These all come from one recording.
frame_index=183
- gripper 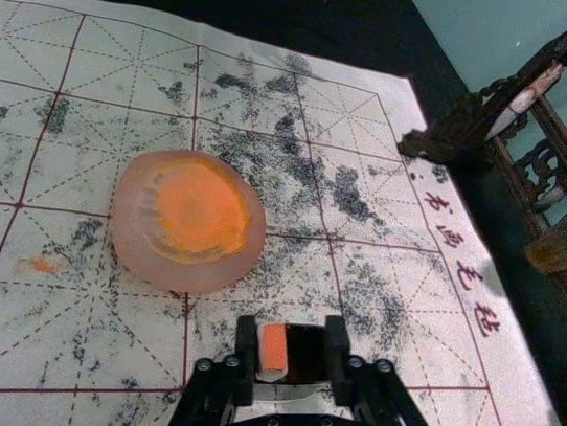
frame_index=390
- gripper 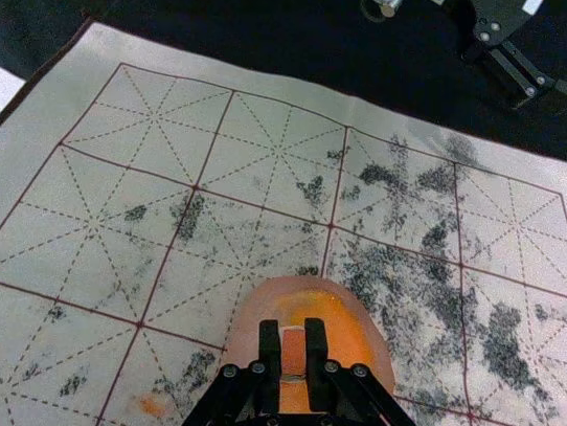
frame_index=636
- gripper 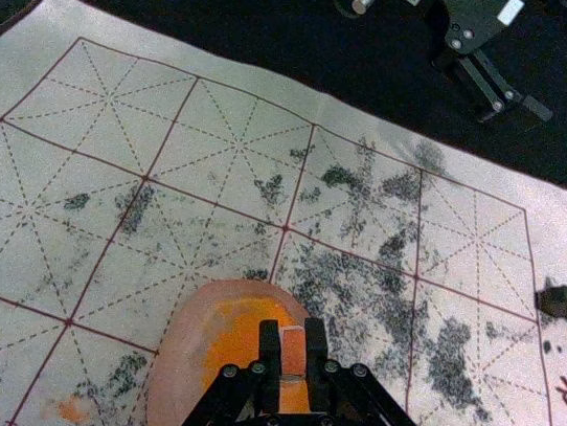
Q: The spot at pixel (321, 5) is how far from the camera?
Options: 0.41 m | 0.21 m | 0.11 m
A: 0.41 m
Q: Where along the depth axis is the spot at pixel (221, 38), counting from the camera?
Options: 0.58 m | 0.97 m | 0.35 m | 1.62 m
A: 0.35 m
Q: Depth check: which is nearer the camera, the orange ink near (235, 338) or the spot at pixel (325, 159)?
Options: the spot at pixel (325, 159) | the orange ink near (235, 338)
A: the orange ink near (235, 338)
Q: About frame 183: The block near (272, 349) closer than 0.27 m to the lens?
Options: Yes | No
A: Yes
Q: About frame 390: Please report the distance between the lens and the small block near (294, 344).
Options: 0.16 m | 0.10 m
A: 0.16 m
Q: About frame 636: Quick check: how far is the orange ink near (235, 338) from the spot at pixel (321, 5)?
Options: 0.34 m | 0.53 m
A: 0.34 m
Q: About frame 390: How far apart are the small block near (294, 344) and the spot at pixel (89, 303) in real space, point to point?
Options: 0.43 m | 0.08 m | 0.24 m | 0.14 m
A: 0.14 m
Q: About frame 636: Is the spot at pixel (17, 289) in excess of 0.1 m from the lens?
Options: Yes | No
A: Yes
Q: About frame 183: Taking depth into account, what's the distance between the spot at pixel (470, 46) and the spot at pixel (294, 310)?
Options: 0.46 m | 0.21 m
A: 0.46 m
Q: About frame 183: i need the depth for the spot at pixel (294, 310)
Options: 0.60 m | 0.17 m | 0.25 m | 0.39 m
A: 0.25 m
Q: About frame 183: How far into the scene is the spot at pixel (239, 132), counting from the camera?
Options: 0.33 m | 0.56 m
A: 0.33 m
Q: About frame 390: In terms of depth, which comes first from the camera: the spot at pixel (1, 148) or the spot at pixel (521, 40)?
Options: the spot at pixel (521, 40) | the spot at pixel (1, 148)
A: the spot at pixel (1, 148)
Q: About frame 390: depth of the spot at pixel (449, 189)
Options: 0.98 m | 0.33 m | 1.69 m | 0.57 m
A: 0.33 m
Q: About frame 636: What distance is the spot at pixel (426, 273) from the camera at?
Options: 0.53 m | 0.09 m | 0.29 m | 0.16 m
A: 0.29 m
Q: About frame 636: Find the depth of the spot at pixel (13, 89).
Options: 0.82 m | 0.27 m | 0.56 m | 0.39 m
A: 0.27 m
